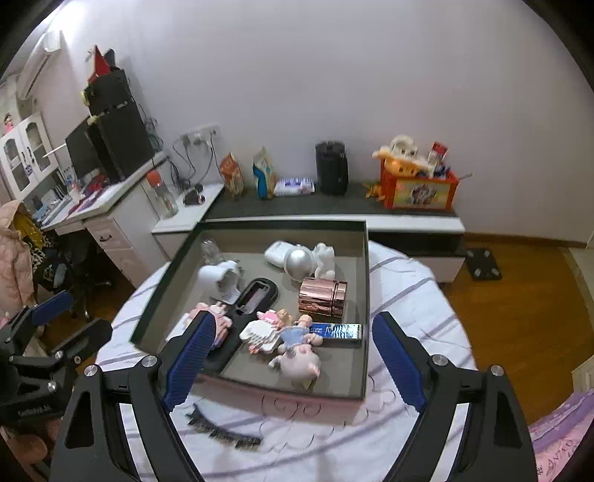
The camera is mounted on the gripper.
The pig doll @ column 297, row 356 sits 205 millimetres from the camera.
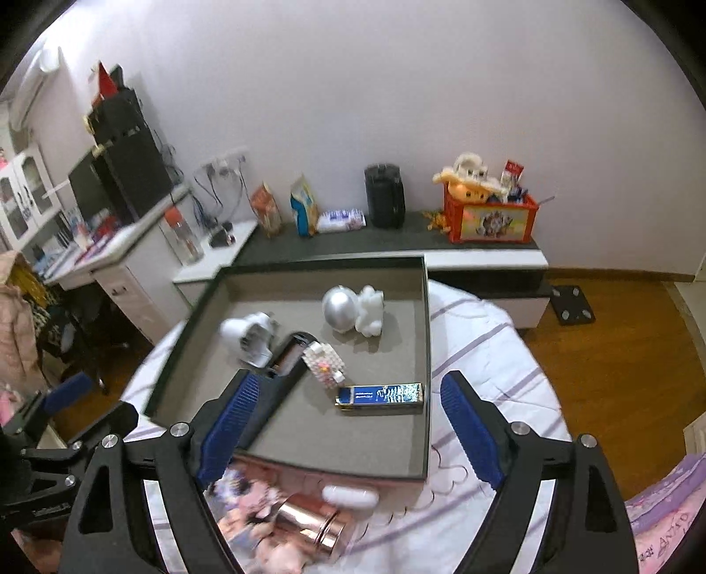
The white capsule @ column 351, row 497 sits 161 millimetres from the camera.
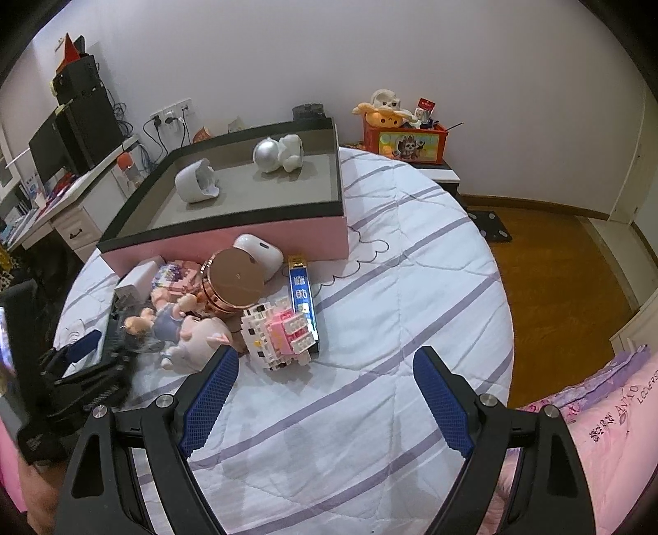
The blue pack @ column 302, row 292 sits 184 millimetres from the camera.
